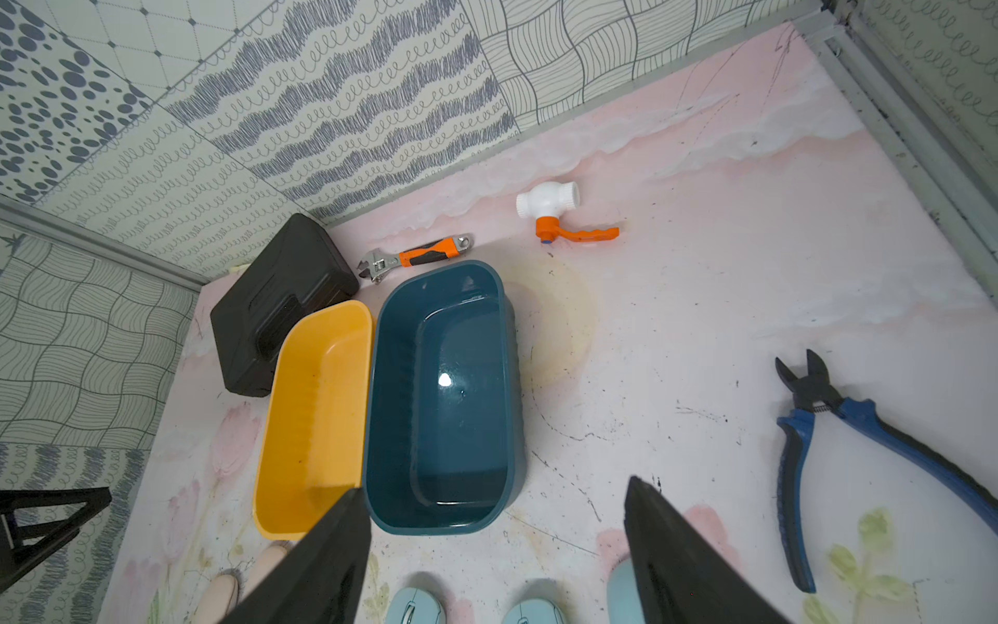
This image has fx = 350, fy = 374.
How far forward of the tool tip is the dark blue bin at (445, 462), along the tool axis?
It's 206 mm.
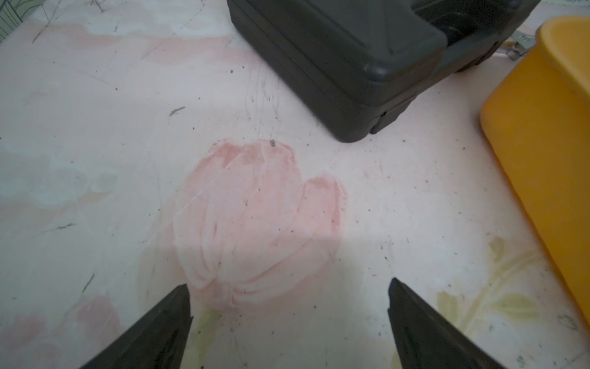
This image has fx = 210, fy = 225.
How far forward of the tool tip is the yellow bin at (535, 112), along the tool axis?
It's 74 mm.
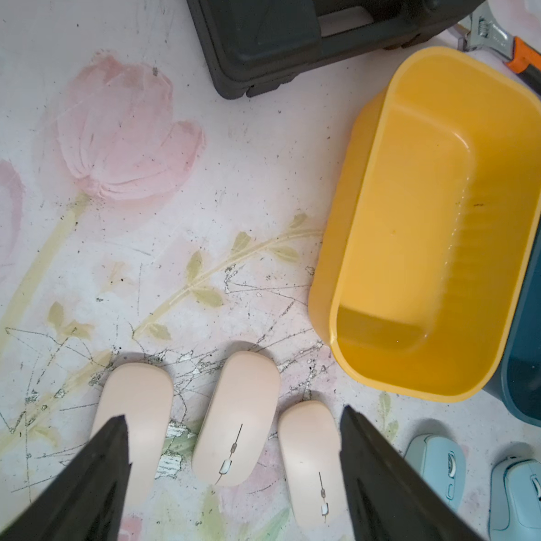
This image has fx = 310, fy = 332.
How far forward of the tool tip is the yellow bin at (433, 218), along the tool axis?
It's 226 mm.
